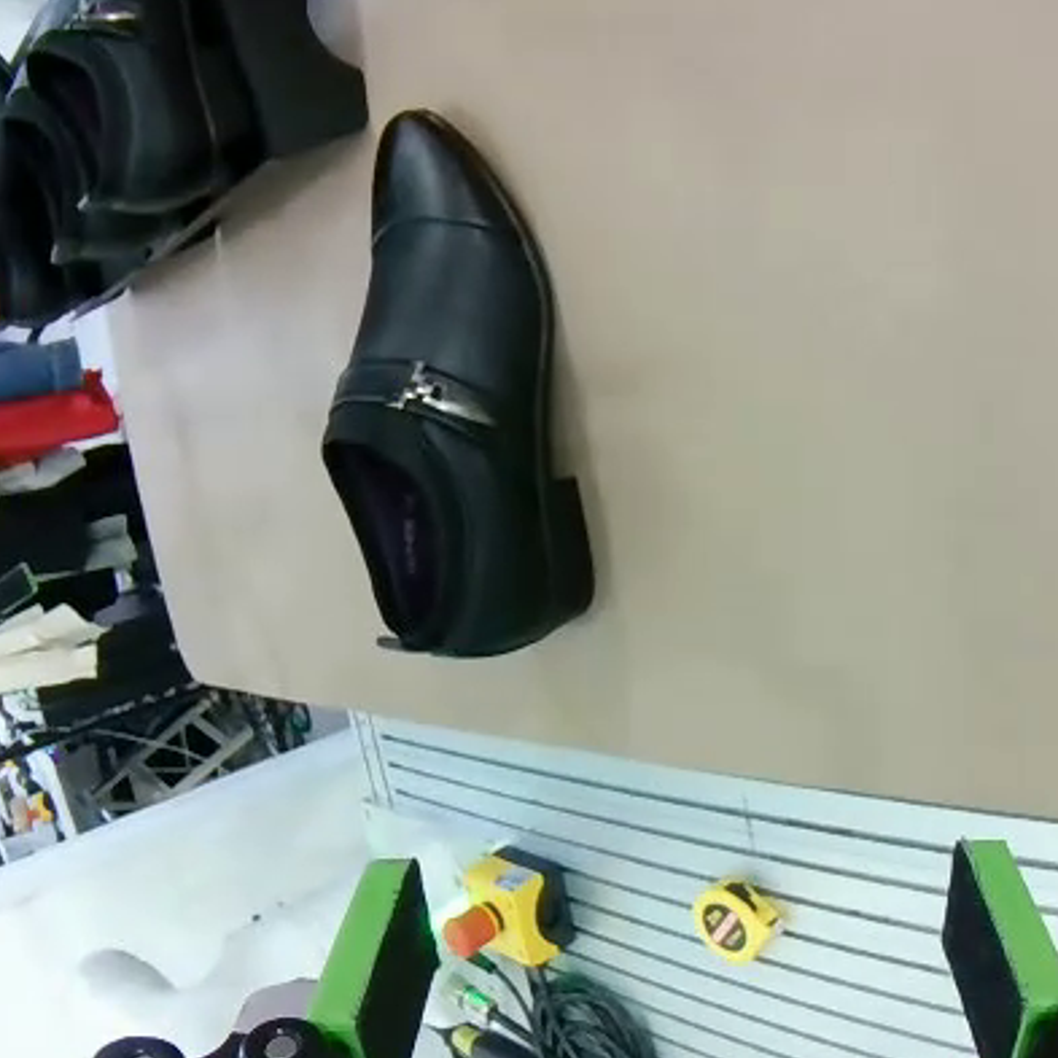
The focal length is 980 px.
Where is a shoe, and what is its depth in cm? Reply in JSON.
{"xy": [437, 450], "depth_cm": 41.7}
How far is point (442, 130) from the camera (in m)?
0.43
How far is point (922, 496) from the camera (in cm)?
35.7
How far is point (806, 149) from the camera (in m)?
0.34
